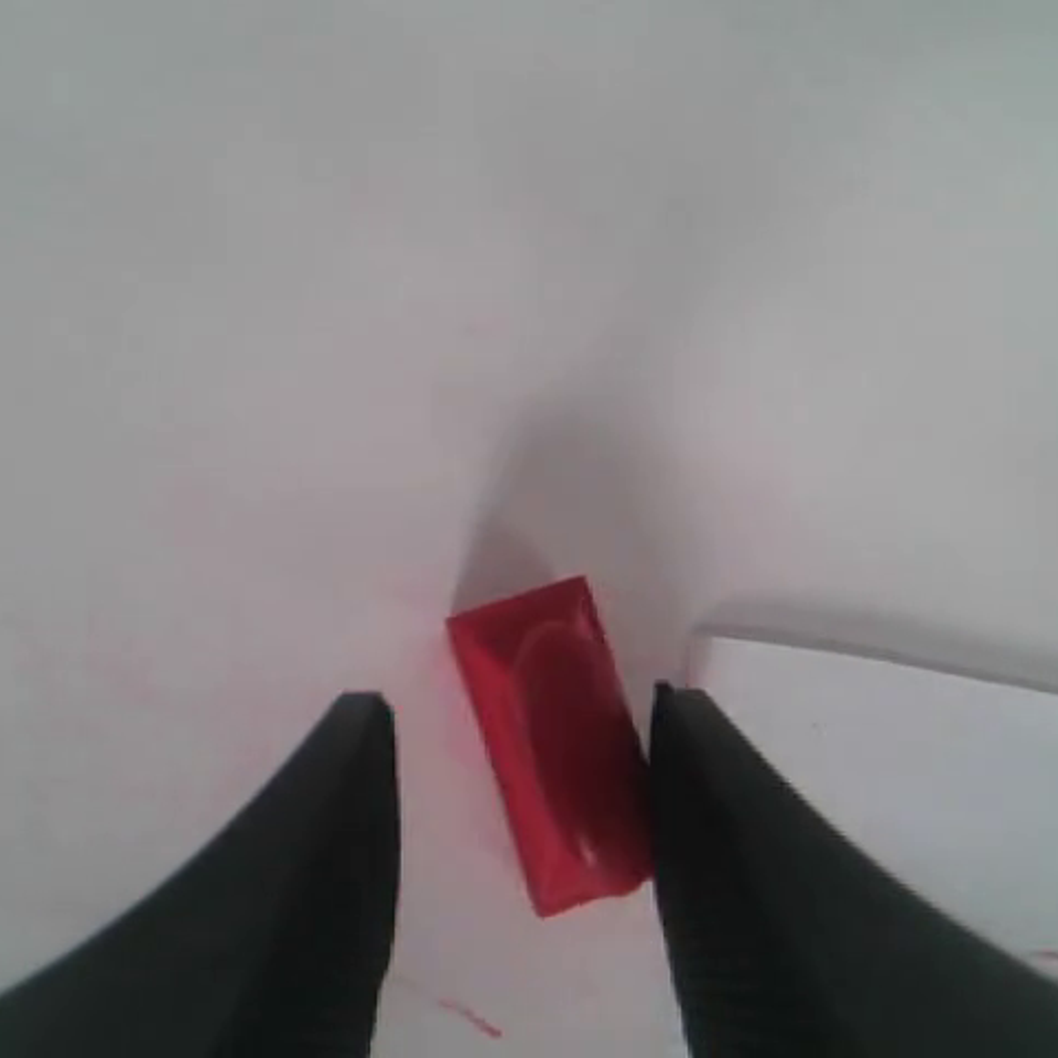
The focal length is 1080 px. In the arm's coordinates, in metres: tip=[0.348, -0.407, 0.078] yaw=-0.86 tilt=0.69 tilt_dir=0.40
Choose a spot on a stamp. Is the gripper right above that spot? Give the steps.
Stamp: at (552, 739)
Where the gripper would land: (438, 779)
Offset right in the image ≈ 0.007 m
Offset up in the image ≈ 0.005 m
Image right, in the arm's axes = (cos(yaw), sin(yaw)) = (cos(-0.86), sin(-0.86)) = (0.652, -0.758)
Image up, in the arm's axes = (-sin(yaw), cos(yaw)) = (0.758, 0.652)
Move = offset right * image right + offset up * image up = 0.007 * (0.652, -0.758) + 0.005 * (0.758, 0.652) = (0.008, -0.002) m
Goal = tip + move = (0.348, -0.407) + (0.008, -0.002) = (0.356, -0.409) m
Distance to move = sqrt(0.008^2 + (-0.002)^2) = 0.008 m
Lined up (within 0.02 m)? 0.008 < 0.02, so yes
